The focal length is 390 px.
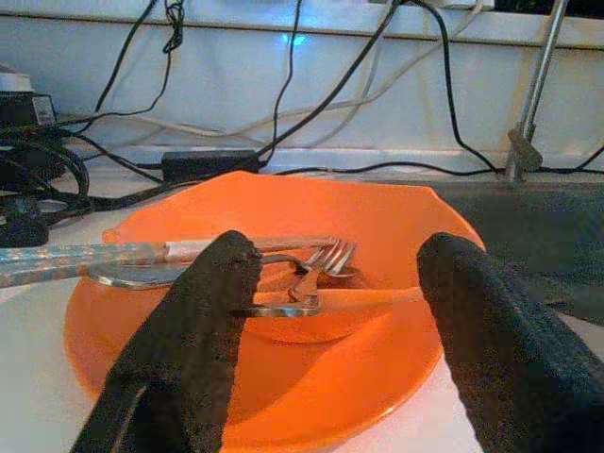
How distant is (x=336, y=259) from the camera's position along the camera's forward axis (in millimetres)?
258

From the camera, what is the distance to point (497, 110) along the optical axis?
1.949 ft

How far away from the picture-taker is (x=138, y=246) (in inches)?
6.15

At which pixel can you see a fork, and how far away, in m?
[316,269], 0.237 m

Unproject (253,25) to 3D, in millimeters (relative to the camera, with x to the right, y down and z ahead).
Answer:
(-69, -263, 500)

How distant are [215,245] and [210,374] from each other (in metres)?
0.04

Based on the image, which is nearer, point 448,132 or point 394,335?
point 394,335

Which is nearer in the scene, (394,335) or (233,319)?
(233,319)

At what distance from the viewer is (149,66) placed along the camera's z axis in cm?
51.0

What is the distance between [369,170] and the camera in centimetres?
58.8

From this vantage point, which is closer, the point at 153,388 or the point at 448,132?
the point at 153,388

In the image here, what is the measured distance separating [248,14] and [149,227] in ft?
1.26

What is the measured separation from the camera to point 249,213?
278mm

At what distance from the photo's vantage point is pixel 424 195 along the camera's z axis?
261 mm

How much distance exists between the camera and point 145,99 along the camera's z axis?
525mm

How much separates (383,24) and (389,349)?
0.43m

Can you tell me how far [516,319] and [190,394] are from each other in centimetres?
5.6

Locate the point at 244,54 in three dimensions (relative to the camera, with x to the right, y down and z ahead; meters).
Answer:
(-0.083, -0.234, 0.521)

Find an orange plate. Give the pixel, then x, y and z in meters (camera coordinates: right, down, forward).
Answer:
(311,378), at (0.003, 0.072, 0.179)
